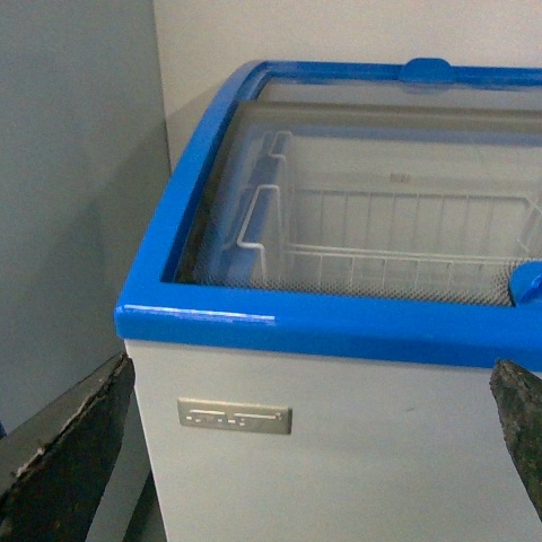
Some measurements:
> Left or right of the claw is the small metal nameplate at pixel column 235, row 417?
left
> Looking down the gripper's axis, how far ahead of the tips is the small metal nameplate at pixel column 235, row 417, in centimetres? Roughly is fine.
12
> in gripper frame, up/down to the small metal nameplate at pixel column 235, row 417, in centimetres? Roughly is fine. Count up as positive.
-15
